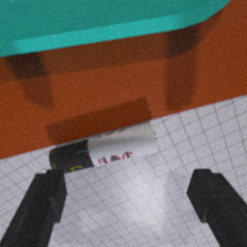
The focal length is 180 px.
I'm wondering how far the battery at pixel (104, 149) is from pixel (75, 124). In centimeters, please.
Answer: ~2.7 cm
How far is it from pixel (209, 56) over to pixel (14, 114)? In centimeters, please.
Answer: Close to 11.6 cm.
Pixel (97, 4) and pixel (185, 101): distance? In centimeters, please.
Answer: Estimated: 6.8 cm.
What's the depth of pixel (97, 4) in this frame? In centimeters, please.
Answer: About 9.1 cm.
